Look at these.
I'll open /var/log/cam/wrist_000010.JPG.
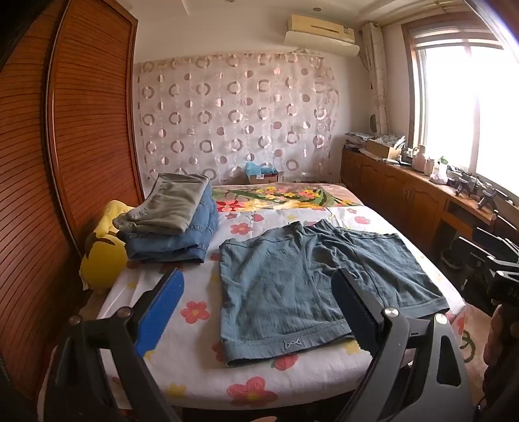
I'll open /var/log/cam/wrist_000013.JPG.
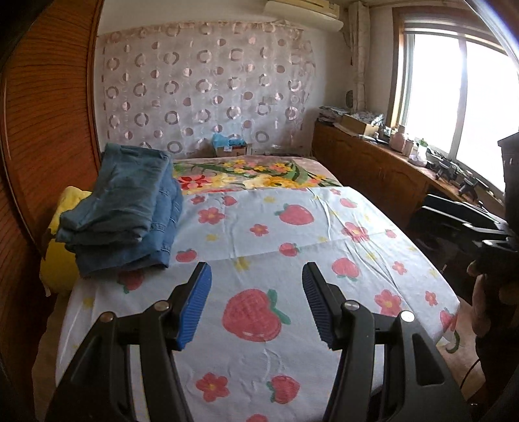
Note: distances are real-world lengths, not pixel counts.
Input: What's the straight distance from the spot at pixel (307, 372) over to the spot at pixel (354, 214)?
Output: around 37.2 cm
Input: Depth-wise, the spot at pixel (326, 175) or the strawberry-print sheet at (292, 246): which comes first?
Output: the strawberry-print sheet at (292, 246)
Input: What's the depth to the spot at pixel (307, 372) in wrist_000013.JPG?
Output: around 16.5 cm
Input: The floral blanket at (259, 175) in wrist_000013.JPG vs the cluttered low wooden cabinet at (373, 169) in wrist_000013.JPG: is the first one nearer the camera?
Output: yep
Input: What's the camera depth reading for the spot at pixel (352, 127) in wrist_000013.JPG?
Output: around 162.8 cm
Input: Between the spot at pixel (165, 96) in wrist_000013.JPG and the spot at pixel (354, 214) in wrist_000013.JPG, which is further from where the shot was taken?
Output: the spot at pixel (165, 96) in wrist_000013.JPG
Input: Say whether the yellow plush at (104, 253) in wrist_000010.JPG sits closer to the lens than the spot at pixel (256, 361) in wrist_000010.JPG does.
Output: nope
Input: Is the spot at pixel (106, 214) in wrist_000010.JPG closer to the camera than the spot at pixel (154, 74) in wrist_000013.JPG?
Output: yep
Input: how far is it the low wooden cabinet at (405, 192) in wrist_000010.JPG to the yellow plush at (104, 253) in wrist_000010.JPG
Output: around 189.2 cm
